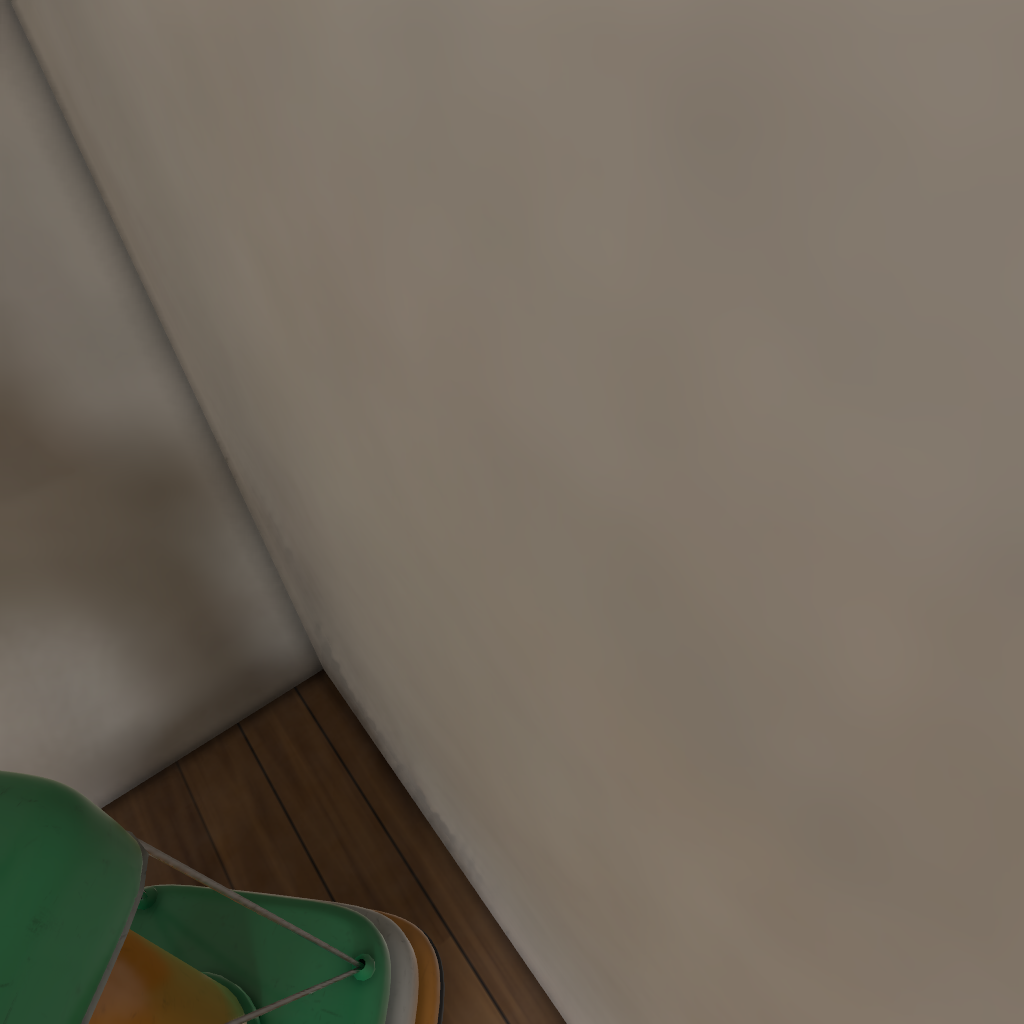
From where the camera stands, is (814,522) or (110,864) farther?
(110,864)

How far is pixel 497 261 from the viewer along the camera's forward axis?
0.21 meters

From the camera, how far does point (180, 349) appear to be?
881 mm

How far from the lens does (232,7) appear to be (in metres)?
0.28

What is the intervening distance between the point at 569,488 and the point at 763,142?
135 millimetres

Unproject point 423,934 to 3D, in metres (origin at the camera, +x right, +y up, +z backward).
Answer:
(-0.132, -0.632, -1.024)

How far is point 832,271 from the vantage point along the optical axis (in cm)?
12.6

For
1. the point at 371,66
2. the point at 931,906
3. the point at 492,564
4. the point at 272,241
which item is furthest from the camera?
the point at 272,241

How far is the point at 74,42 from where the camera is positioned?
0.53m

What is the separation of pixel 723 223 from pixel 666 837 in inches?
11.41

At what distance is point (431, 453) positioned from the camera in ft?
1.10

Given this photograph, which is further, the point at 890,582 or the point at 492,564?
the point at 492,564

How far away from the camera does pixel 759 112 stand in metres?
0.12

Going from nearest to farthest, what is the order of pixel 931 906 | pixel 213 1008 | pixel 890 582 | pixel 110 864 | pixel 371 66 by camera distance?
pixel 890 582
pixel 931 906
pixel 371 66
pixel 110 864
pixel 213 1008

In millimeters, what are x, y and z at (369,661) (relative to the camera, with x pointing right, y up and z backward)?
(-180, -189, -865)

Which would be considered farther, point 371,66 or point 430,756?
point 430,756

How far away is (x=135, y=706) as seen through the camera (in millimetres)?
1231

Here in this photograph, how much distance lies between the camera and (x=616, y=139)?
0.15 meters

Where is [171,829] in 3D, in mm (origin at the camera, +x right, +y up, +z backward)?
(-635, -592, -1277)

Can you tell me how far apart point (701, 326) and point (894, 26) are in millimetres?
65

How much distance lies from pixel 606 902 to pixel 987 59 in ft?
1.70

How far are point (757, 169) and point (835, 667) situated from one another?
0.396ft

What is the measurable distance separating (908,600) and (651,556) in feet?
0.28
